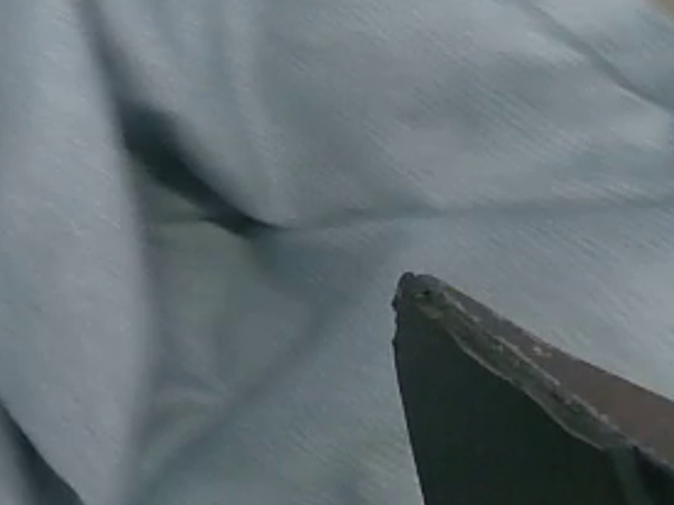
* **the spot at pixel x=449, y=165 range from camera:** 30.8 centimetres.
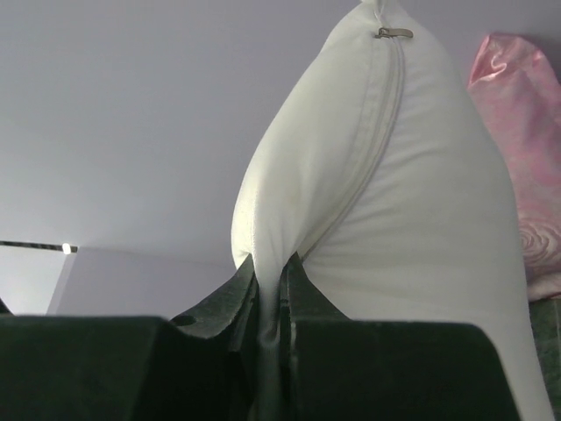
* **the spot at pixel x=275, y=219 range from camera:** 12.9 centimetres.
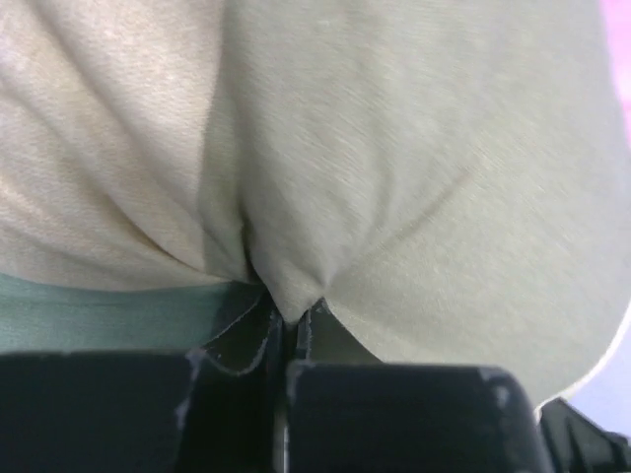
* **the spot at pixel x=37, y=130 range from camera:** 9.0 centimetres.
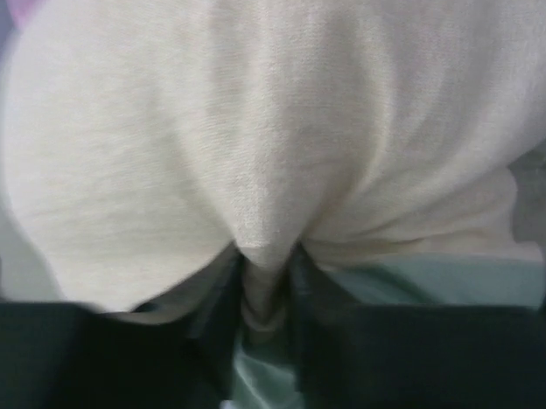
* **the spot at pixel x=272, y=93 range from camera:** 11.8 centimetres.
